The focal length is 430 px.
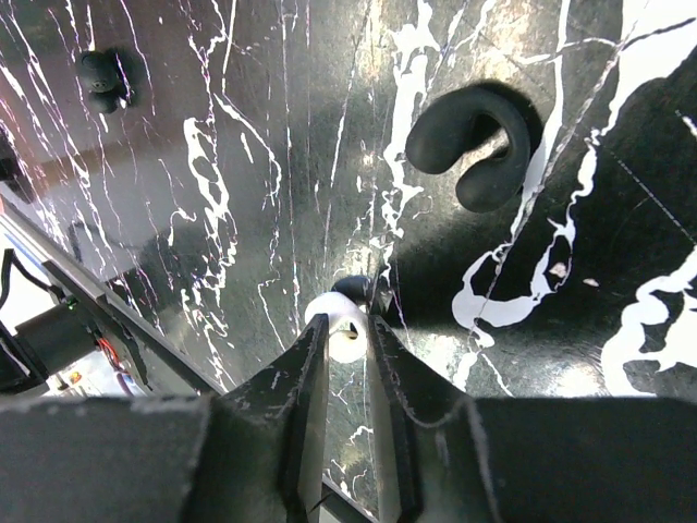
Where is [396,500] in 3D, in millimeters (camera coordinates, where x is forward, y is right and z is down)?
(65, 7, 36)

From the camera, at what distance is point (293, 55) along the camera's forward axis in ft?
0.396

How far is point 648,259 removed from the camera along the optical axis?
86mm

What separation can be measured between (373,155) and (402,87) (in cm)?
2.1

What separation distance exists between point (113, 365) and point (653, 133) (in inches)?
22.52

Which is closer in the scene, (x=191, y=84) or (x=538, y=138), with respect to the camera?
(x=538, y=138)

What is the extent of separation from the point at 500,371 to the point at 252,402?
0.081 meters

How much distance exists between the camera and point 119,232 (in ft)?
0.964

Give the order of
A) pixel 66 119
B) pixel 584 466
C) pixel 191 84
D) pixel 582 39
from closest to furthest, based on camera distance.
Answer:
pixel 584 466
pixel 582 39
pixel 191 84
pixel 66 119

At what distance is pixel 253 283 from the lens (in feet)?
0.662

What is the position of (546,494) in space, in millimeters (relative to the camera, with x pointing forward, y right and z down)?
(30, 14, 16)

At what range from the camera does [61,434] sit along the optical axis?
3.3 cm

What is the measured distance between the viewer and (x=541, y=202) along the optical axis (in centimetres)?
9.5

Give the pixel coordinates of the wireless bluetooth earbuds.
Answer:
[334, 311]

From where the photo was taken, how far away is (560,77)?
81 mm

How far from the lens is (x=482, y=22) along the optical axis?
8.5 cm

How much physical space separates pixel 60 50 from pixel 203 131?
119 mm

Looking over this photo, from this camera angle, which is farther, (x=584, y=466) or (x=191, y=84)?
(x=191, y=84)
